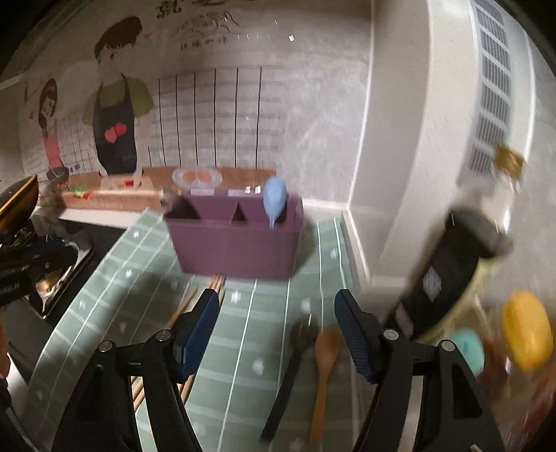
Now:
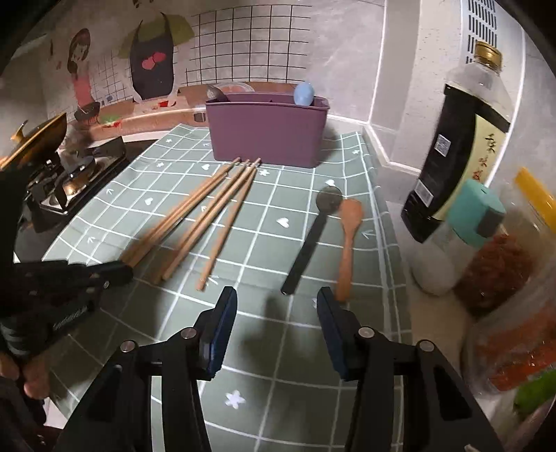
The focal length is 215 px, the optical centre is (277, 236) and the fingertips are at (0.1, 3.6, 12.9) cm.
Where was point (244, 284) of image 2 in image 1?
[226, 434]
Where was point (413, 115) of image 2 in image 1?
[403, 224]
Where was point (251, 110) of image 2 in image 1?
[215, 231]
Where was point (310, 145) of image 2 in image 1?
[283, 264]
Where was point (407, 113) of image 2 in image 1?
[397, 221]
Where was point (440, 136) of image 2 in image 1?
[431, 270]
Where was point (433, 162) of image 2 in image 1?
[418, 298]
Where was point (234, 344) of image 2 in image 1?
out of view
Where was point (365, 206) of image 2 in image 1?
[341, 339]
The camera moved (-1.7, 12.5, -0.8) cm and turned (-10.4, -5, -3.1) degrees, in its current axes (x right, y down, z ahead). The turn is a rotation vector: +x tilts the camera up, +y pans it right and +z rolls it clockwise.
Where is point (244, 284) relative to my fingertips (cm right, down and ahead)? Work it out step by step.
Match in image 1: (226, 434)
Lens distortion: too large to triangulate
Estimated depth ≈ 18.7 cm
Right of the camera = (x − centre x) × depth ÷ focal length = (244 − 277) × 18.7 ÷ 215 = -2.9 cm
Down from the camera = (y − centre y) × depth ÷ focal length = (284 − 236) × 18.7 ÷ 215 = 4.2 cm
From the fingertips = (right, down, depth) − fingertips = (-2.9, 4.2, 18.7) − (0.1, 3.6, 12.9) = (-3.0, 0.6, 5.8) cm
Would the fingertips close on that exact spot? no
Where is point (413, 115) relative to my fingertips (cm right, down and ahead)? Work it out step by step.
Match in image 1: (403, 224)
Lens distortion: too large to triangulate
Estimated depth ≈ 20.1 cm
Right of the camera ≈ 17.4 cm
Down from the camera ≈ -15.6 cm
From the fingertips = (right, down, depth) − fingertips = (17.4, -15.6, 20.1) − (0.1, 3.6, 12.9) = (17.3, -19.2, 7.2) cm
Would the fingertips close on that exact spot? no
